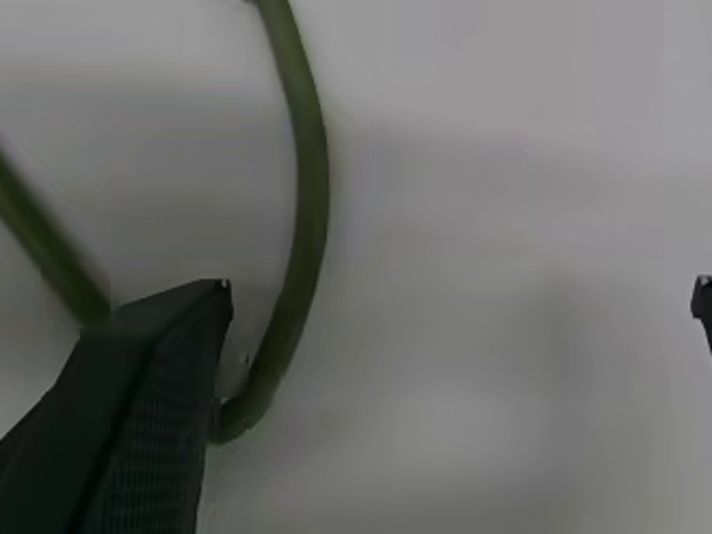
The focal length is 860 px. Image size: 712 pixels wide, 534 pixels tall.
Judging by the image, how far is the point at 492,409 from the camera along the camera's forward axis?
0.13 meters

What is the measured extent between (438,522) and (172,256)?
5.2cm

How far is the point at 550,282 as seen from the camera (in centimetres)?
13.7

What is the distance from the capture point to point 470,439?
12.6cm

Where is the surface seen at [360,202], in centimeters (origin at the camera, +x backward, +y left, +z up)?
(-12.5, -0.1, 1.0)

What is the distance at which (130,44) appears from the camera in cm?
11.4

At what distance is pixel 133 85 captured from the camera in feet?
0.37

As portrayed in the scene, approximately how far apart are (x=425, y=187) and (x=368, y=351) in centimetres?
2.7

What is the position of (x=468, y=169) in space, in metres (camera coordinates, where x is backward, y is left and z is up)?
(-0.135, -0.018, 0.015)

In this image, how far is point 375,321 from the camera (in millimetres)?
122

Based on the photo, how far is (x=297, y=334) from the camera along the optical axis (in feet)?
0.38

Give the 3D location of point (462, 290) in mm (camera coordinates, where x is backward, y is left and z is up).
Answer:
(-130, -16, -4)

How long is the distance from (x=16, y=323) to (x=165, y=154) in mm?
28

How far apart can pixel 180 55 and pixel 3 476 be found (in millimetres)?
69

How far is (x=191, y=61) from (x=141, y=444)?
63 mm

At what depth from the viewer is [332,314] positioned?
4.71 inches

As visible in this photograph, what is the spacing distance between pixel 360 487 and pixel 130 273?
42mm

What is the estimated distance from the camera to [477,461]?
126 millimetres
